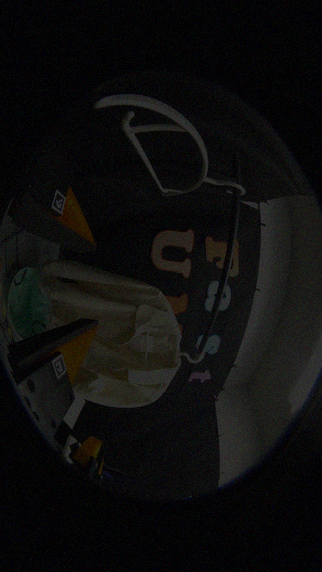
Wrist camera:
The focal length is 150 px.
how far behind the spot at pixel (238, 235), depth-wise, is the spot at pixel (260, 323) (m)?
0.298m, approximately.
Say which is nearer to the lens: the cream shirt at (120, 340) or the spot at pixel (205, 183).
The cream shirt at (120, 340) is the nearer one.
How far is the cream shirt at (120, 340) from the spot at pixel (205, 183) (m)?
Roughly 0.978m.
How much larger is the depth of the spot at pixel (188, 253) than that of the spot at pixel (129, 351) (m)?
0.551m, approximately.
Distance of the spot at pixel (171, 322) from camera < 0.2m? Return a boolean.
false
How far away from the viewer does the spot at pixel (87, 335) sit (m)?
About 0.112m.
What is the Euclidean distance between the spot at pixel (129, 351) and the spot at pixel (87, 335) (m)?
My estimate is 0.328m.
